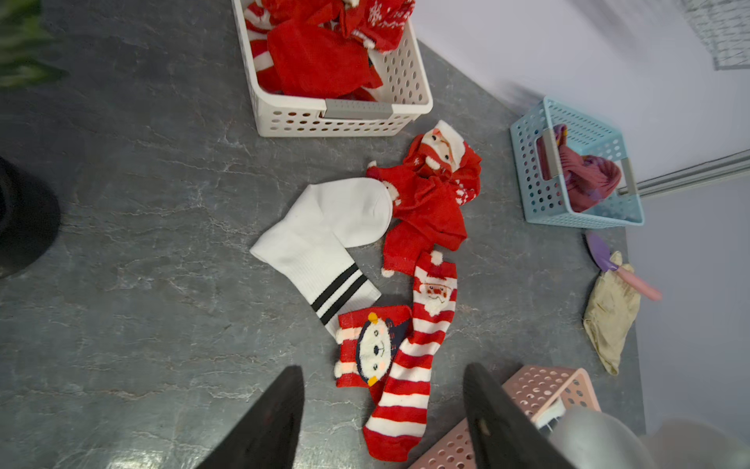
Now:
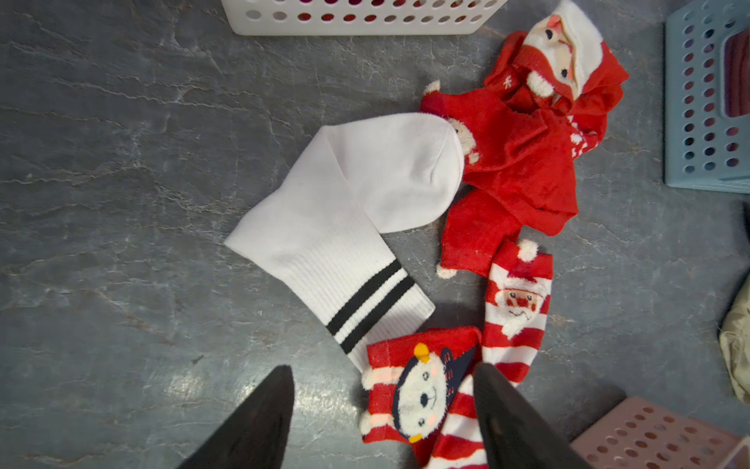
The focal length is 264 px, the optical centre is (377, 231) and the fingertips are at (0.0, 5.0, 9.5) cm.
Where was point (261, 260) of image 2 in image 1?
[271, 261]
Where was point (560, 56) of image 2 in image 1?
[442, 148]
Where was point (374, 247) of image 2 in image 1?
[341, 255]
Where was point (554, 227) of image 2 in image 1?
[453, 245]
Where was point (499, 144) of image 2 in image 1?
[412, 194]
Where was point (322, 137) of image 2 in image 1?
[308, 191]
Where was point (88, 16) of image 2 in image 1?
[180, 127]
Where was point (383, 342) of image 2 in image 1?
[348, 313]
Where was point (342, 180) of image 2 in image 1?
[320, 215]
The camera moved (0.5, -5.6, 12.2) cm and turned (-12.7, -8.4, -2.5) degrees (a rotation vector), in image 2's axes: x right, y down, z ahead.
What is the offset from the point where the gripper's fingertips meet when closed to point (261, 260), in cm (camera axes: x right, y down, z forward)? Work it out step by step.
Same point in image 1: (271, 261)
Lens distortion: small
Corrected for the turn = (271, 261) rotated by (12.7, 8.4, 2.5) degrees = (314, 198)
Parallax in y = 198 - 260 = -62 px
Pixels from centre = 198 - 231 = -33 px
Depth = (focal length * move down - pixels from centre * move ahead) / parallax = (264 * (-5.6) - (-33) * 12.2) / (-62) = (-1478.4 - (-402.6)) / (-62) = -1075.8 / (-62) = 17.4 cm
Right of the camera = (x - centre x) * depth / focal length = (261 - 377) * 17.4 / 264 = -7.6 cm
Down from the camera = (y - centre y) * depth / focal length = (260 - 231) * 17.4 / 264 = 1.9 cm
Offset = (right, down, depth) - fingertips = (-7.6, 1.9, 17.4) - (0.0, 5.0, 9.5) = (-7.6, -3.1, 7.9) cm
Is that point where the fingertips would close? no
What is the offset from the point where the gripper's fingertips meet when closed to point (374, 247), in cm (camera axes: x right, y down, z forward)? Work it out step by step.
Same point in image 1: (341, 255)
Lens distortion: small
Corrected for the turn = (341, 255) rotated by (12.7, 8.4, 2.5) degrees = (380, 195)
Parallax in y = 195 - 247 = -52 px
Pixels from centre = 195 - 231 = -36 px
Depth = (focal length * move down - pixels from centre * move ahead) / parallax = (264 * (-5.6) - (-36) * 12.2) / (-52) = (-1478.4 - (-439.2)) / (-52) = -1039.2 / (-52) = 20.0 cm
Right of the camera = (x - centre x) * depth / focal length = (374 - 377) * 20.0 / 264 = -0.2 cm
Down from the camera = (y - centre y) * depth / focal length = (247 - 231) * 20.0 / 264 = 1.2 cm
Offset = (right, down, depth) - fingertips = (-0.2, 1.2, 20.0) - (0.0, 5.0, 9.5) = (-0.2, -3.8, 10.5) cm
Is that point where the fingertips would close? no
